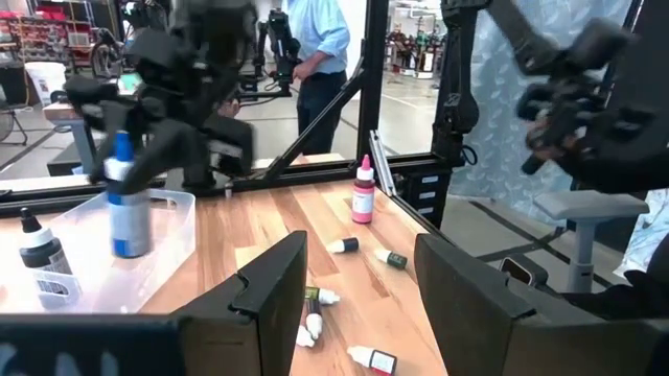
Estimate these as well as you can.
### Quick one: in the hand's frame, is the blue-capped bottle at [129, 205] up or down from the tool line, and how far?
down: 5.8 centimetres

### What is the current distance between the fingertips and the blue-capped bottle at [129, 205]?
roughly 27.0 centimetres

